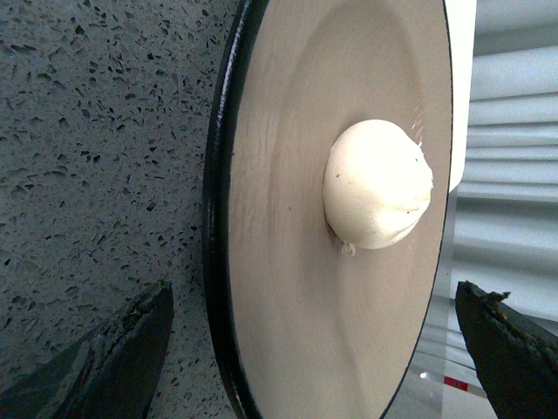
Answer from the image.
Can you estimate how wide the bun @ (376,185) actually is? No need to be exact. 0.05 m
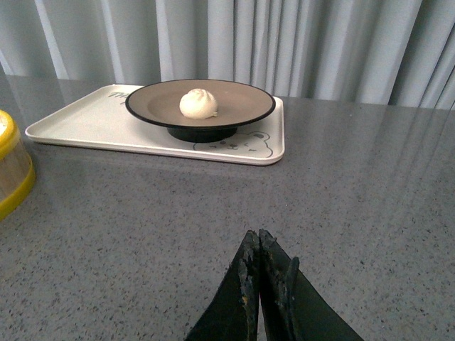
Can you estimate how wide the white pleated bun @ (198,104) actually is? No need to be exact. 0.06 m
